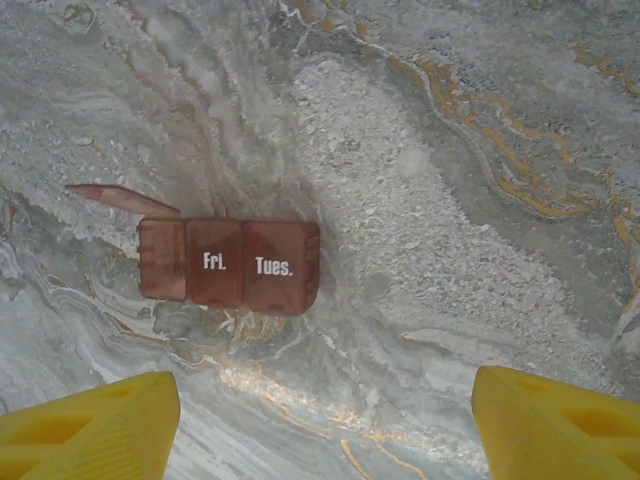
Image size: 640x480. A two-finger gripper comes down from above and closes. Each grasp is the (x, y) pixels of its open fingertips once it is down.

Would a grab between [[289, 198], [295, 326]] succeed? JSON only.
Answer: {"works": true}

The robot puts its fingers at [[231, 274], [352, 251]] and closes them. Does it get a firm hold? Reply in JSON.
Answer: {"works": false, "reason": "finger_hits_object"}

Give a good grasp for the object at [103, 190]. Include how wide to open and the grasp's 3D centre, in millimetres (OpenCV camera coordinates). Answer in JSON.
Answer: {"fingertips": [[180, 322], [265, 185]], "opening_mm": 84, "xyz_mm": [-49, 8, 189]}

